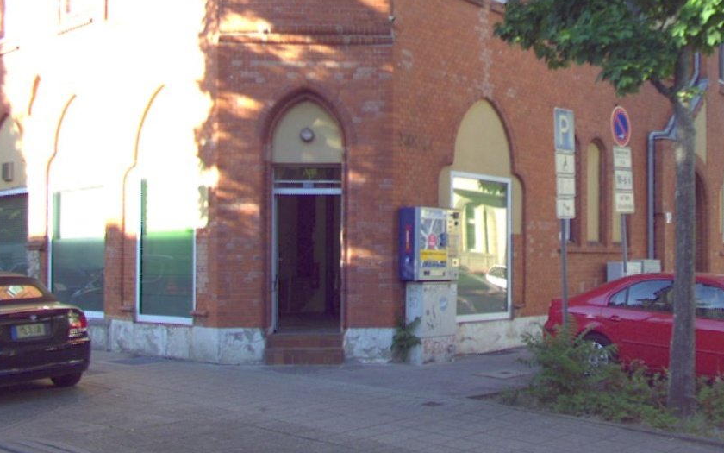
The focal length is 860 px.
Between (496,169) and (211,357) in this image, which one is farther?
(496,169)

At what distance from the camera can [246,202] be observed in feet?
40.0

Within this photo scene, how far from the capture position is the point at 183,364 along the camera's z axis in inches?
495

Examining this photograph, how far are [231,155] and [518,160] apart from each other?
5.05 m

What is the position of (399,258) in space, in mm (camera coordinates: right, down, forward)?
(545, 437, 12194)

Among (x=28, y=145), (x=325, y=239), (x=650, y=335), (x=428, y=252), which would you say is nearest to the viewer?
(x=650, y=335)

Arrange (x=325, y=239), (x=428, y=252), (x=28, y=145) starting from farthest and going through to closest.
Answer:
(x=325, y=239) > (x=28, y=145) > (x=428, y=252)

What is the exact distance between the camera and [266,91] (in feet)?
40.2

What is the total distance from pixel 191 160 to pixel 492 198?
491 centimetres

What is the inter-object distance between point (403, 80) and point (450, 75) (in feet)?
3.59

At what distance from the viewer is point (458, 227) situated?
1252cm

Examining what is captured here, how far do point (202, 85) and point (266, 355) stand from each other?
387cm

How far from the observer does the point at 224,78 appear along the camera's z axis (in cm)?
1225

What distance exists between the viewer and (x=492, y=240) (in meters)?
14.2

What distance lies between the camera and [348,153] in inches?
485

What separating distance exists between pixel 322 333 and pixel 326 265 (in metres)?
5.73

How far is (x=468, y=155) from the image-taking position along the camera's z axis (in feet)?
44.6

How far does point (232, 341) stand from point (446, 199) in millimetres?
3807

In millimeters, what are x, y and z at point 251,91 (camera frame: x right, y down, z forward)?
(-1548, -1848, 12252)

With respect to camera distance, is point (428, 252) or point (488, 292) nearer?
point (428, 252)

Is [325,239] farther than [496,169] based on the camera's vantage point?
Yes

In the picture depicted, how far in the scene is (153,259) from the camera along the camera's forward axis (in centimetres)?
1347

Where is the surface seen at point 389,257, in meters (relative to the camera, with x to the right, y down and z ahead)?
(0.39, 0.43, 12.12)
